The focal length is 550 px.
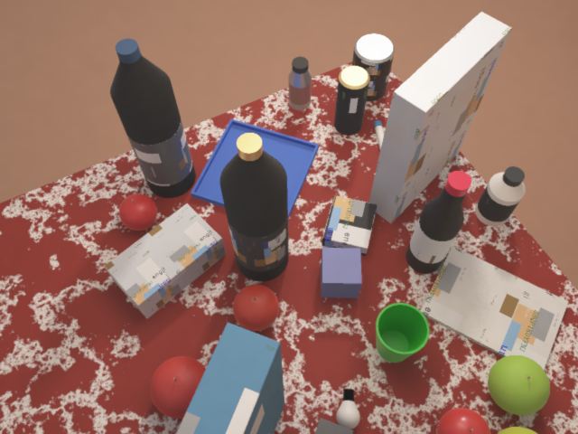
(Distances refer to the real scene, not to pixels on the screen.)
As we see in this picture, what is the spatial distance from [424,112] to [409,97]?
0.094 ft

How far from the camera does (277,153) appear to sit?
40.38 inches

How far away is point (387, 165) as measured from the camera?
84.0 centimetres

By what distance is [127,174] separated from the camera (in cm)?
100.8

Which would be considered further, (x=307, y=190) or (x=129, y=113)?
(x=307, y=190)

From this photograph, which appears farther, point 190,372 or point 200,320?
point 200,320

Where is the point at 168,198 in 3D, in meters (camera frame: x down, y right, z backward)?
(-0.033, -0.214, -0.982)

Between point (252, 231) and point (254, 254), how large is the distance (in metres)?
0.07

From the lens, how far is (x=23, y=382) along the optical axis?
2.703 feet

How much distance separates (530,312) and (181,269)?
0.55 metres

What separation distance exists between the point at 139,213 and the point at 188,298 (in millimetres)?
161

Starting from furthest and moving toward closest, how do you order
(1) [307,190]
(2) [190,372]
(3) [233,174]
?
1. (1) [307,190]
2. (2) [190,372]
3. (3) [233,174]

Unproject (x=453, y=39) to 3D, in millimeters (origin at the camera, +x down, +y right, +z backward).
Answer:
(-245, 228, -764)

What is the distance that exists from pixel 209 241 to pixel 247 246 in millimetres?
99

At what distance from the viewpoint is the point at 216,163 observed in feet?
3.33

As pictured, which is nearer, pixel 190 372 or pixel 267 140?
pixel 190 372

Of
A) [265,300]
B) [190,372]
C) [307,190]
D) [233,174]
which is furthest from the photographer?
[307,190]

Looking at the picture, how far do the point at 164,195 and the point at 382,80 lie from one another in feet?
1.50

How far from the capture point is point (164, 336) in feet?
2.81

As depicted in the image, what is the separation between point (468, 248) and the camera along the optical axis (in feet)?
3.05

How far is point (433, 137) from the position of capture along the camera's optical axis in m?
0.81

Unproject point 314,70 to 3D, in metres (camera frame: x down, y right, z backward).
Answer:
(-0.538, 0.095, -2.044)

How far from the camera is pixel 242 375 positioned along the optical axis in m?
0.53
